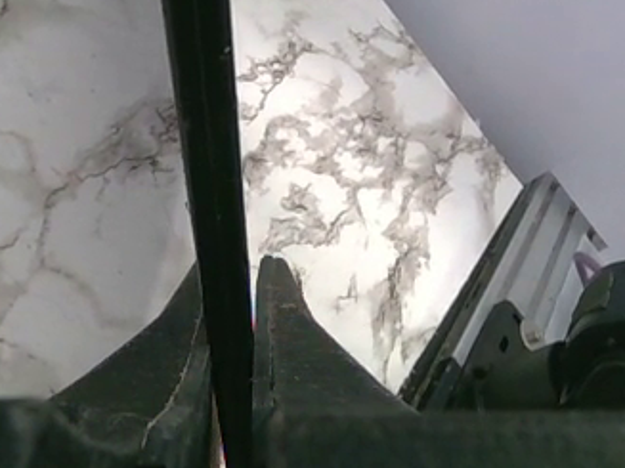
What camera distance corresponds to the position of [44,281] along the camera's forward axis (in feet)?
1.038

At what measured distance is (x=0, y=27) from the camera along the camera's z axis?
357mm

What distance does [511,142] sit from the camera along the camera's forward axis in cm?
71.5

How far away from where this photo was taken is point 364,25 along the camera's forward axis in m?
0.619

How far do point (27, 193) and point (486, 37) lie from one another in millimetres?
482

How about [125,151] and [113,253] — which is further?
[125,151]

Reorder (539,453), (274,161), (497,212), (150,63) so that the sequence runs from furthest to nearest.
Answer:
(497,212), (274,161), (150,63), (539,453)

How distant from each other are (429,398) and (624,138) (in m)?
0.347

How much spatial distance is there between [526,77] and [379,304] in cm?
32.2

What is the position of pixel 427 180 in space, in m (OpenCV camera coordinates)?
(0.087, -0.041, 0.577)

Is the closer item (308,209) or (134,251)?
(134,251)

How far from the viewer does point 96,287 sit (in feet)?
1.095

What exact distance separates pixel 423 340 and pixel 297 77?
197 millimetres

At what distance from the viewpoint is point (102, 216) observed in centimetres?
35.1

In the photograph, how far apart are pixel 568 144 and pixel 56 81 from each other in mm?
489

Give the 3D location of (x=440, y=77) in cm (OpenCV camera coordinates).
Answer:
(11.5, -14.2, 67.4)

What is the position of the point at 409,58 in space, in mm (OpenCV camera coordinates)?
(85, -154, 652)

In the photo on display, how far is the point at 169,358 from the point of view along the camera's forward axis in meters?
0.094

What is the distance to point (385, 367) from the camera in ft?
1.461

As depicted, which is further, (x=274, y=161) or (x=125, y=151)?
(x=274, y=161)

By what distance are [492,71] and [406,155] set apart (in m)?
0.177

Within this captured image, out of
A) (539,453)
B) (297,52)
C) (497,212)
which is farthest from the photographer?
(497,212)

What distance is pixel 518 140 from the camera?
70.9 cm
